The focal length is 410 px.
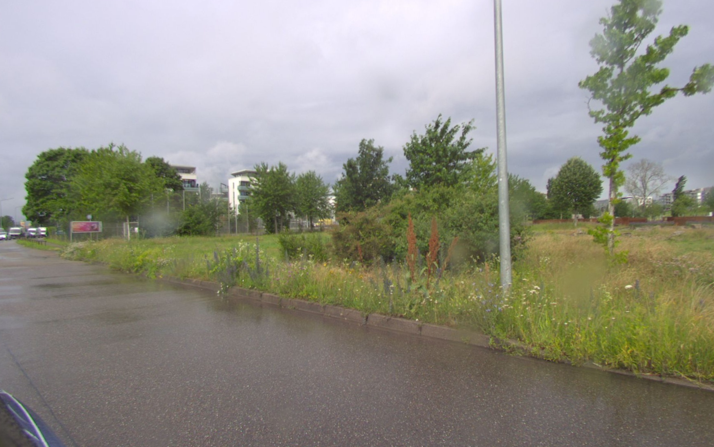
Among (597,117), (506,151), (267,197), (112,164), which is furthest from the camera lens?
(267,197)

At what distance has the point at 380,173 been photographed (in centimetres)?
3926

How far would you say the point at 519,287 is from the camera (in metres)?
6.07

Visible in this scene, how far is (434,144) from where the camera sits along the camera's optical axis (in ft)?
49.6

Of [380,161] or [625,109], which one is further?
[380,161]

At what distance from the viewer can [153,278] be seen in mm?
12726

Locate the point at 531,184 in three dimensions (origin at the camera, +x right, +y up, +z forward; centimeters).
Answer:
(2419, 522, 5623)

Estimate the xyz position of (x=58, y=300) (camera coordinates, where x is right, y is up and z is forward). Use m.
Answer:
(-6.40, -1.60, 8.69)

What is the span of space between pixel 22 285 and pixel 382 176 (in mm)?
30555

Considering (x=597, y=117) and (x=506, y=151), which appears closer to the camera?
(x=506, y=151)

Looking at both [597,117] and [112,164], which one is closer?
[597,117]

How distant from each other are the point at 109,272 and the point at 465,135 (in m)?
14.5

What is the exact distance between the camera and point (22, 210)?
213 feet

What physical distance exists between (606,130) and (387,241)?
17.0ft

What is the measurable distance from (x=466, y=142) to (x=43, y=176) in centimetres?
6640

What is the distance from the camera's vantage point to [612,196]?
7.53 meters

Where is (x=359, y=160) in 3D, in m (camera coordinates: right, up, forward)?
(0.21, 6.04, 39.99)

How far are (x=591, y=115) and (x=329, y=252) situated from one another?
775 centimetres

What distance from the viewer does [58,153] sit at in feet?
203

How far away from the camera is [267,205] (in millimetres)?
49916

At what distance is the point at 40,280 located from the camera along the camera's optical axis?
1250cm

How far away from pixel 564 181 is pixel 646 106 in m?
39.6

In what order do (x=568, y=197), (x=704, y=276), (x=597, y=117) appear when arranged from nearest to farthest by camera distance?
1. (x=704, y=276)
2. (x=597, y=117)
3. (x=568, y=197)
